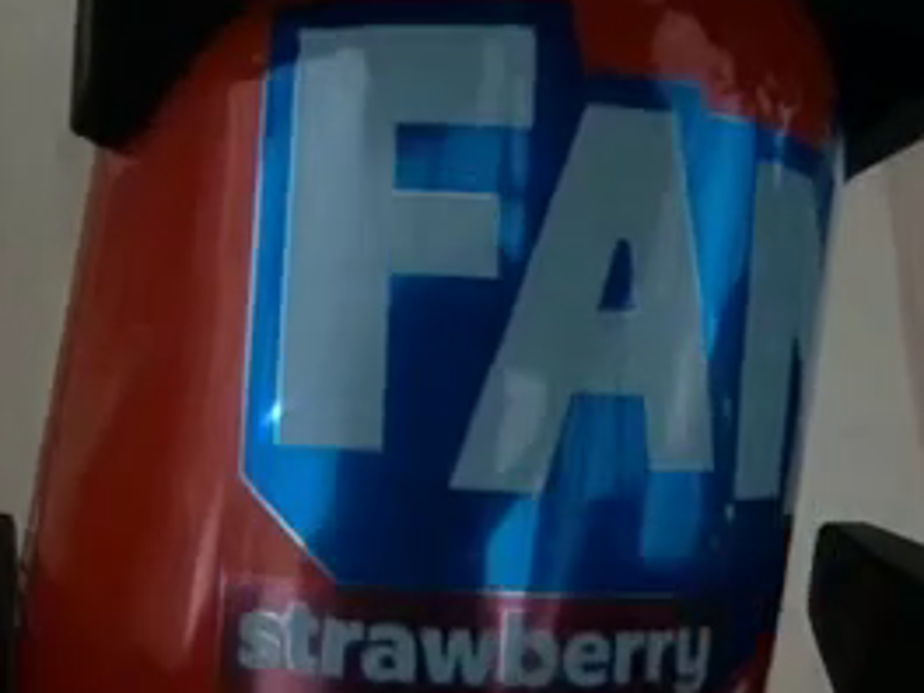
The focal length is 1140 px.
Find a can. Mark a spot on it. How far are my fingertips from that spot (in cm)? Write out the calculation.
Where the fingertips would meet: at (448, 584), depth ≈ 11.0 cm
Can: at (411, 551), depth ≈ 7.1 cm
Forward = object depth - fingertip depth = 7.1 - 11.0 = -3.9 cm
Right of the fingertips ≈ -0.6 cm
Down from the fingertips ≈ -0.9 cm
Straight-line distance = √(forward² + right² + down²) = √((-3.9)² + (-0.6)² + (-0.9)²) = 4.0 cm
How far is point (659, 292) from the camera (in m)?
0.075
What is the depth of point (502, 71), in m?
0.074
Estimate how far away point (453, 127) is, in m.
0.074
